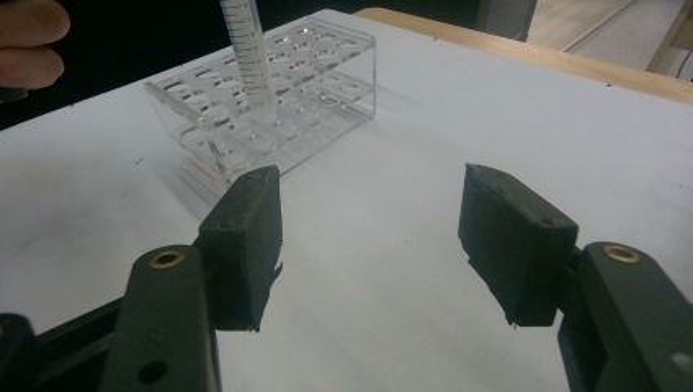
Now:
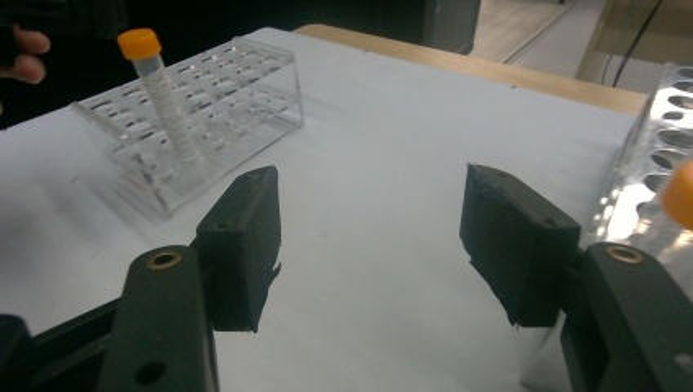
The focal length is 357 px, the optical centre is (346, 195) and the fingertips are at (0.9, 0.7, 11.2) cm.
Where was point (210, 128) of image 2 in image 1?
[280, 115]
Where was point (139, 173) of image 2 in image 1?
[210, 161]
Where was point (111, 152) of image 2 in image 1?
[179, 135]
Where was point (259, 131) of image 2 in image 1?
[330, 121]
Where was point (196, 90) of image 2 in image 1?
[272, 74]
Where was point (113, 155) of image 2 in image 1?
[181, 139]
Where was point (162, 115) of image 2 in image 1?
[237, 99]
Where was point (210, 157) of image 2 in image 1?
[281, 148]
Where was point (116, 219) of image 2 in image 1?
[182, 208]
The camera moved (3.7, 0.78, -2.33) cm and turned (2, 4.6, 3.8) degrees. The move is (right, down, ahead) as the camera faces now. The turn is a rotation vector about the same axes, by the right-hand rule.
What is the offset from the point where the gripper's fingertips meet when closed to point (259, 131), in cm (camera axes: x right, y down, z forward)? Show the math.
Same point in image 1: (330, 121)
Lens distortion: small
With the camera's turn undone = (330, 121) rotated by (-2, -4.6, -3.8) degrees = (297, 136)
Shift in x = 297 - 259 = 38 px
Pixels from centre = 297 - 346 = -49 px
Depth = (focal length * move right - pixels from centre * move ahead) / shift = (357 * 3.7 - (-49) * (-2.33)) / 38 = (1320.9 - 114.17) / 38 = 1206.73 / 38 = 31.8 cm
Right of the camera = (x - centre x) * depth / focal length = (259 - 346) * 31.8 / 357 = -7.7 cm
Down from the camera = (y - centre y) * depth / focal length = (131 - 195) * 31.8 / 357 = -5.7 cm
Offset = (right, down, depth) - fingertips = (-7.7, -5.7, 31.8) - (0.9, 0.7, 11.2) = (-8.6, -6.4, 20.6) cm
Between the fingers? no
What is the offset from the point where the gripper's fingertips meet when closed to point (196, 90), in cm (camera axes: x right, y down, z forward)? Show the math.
Same point in image 1: (272, 74)
Lens distortion: small
With the camera's turn undone = (272, 74) rotated by (-2, -4.6, -3.8) degrees = (235, 92)
Shift in x = 235 - 196 = 39 px
Pixels from centre = 235 - 346 = -111 px
Depth = (focal length * move right - pixels from centre * move ahead) / shift = (357 * 3.7 - (-111) * (-2.33)) / 39 = (1320.9 - 258.63) / 39 = 1062.27 / 39 = 27.2 cm
Right of the camera = (x - centre x) * depth / focal length = (196 - 346) * 27.2 / 357 = -11.4 cm
Down from the camera = (y - centre y) * depth / focal length = (90 - 195) * 27.2 / 357 = -8.0 cm
Offset = (right, down, depth) - fingertips = (-11.4, -8.0, 27.2) - (0.9, 0.7, 11.2) = (-12.3, -8.7, 16.0) cm
Between the fingers? no
